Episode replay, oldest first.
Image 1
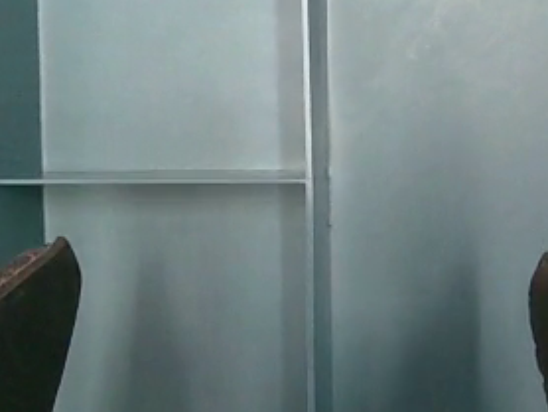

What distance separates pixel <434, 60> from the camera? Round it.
18 centimetres
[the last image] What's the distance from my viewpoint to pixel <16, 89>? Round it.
19 centimetres
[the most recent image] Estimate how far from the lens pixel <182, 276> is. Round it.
20 centimetres
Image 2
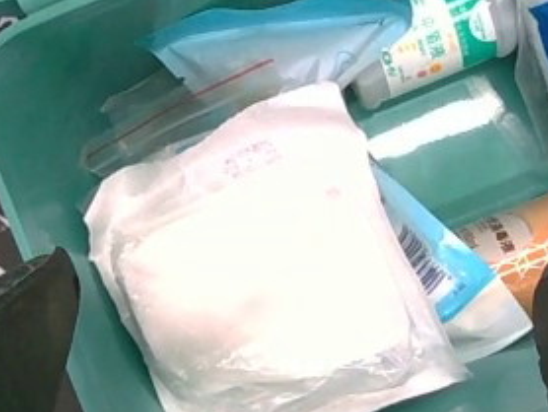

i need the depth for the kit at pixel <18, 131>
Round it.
23 centimetres
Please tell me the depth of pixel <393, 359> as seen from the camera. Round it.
24 centimetres
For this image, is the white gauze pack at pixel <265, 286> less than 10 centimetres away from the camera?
no
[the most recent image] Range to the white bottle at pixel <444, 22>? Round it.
28 centimetres
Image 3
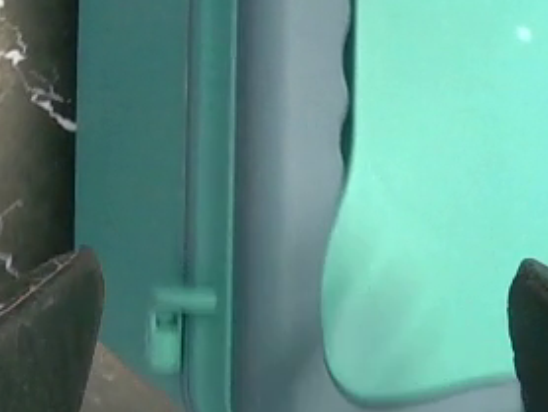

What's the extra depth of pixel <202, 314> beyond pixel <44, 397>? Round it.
5 centimetres
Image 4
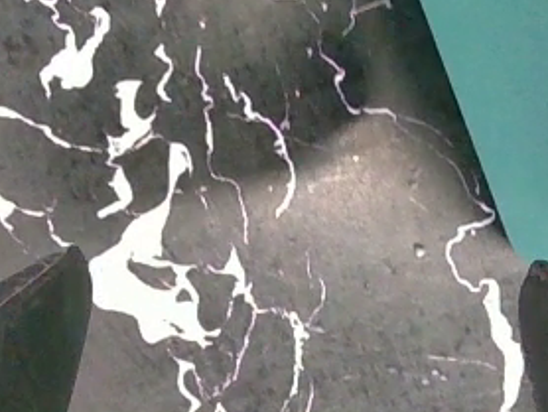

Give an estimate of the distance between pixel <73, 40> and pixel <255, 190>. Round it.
6 centimetres
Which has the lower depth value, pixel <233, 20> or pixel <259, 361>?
pixel <233, 20>
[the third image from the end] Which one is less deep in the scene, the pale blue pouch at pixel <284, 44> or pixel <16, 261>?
the pale blue pouch at pixel <284, 44>
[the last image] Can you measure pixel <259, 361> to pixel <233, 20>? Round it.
10 centimetres
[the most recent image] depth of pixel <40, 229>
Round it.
20 centimetres
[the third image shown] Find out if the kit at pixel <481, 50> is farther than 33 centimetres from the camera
no
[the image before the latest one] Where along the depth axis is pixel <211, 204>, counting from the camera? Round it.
17 centimetres
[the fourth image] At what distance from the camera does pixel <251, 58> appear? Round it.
19 centimetres
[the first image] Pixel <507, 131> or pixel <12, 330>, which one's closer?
pixel <12, 330>
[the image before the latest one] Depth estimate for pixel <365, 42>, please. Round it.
17 centimetres
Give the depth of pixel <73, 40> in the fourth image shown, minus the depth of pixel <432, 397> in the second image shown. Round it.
-7 centimetres
